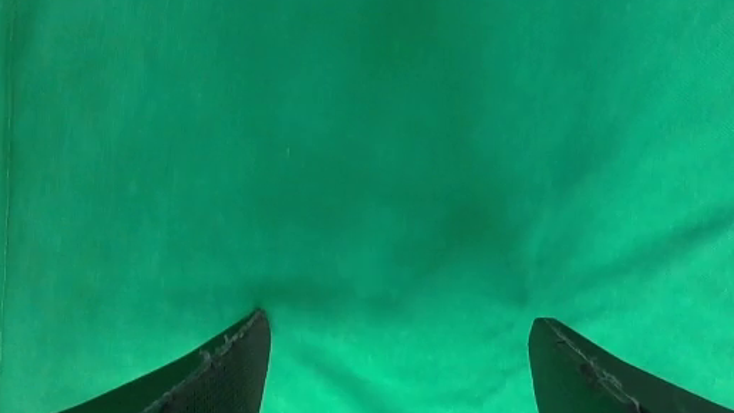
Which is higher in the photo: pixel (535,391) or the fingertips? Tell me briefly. The fingertips are higher in the photo.
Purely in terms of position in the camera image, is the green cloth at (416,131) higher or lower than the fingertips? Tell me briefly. In the camera image, the green cloth at (416,131) appears higher than the fingertips.
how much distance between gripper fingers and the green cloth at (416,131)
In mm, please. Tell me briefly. Estimated at 51 mm.
